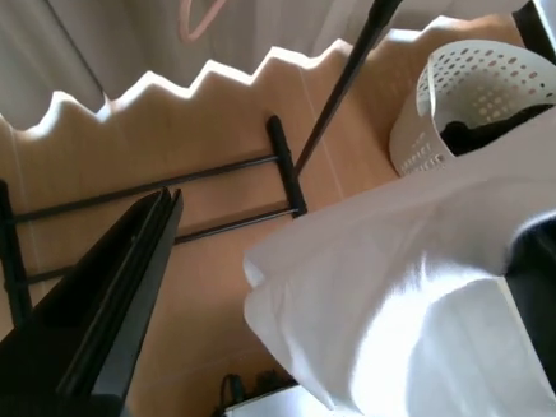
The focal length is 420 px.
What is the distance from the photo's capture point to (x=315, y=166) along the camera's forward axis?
4.062 feet

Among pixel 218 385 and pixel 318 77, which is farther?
pixel 318 77

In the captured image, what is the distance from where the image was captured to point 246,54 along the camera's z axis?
1.16 m

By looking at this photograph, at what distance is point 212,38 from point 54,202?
0.60 metres

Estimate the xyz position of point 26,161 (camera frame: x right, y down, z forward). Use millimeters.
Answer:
(-668, -126, 1142)

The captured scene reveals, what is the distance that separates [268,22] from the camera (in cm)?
110.5

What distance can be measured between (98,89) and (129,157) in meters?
0.19

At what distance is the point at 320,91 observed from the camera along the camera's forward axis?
1300 mm

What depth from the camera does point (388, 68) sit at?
1.36 m

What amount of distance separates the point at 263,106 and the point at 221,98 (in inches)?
4.95

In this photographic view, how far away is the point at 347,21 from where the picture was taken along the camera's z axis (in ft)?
3.95

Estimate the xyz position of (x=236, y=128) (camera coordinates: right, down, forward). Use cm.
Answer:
(-11.9, -23.7, 123.8)

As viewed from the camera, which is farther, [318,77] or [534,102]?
[318,77]

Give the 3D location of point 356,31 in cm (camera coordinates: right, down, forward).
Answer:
(23.7, -53.4, 125.0)

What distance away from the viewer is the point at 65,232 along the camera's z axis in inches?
43.82

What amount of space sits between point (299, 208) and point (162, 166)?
1.306 feet

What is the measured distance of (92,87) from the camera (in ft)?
3.48

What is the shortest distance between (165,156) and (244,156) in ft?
0.72

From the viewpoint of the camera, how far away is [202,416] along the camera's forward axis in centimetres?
104.5

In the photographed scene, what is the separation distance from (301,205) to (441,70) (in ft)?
1.76
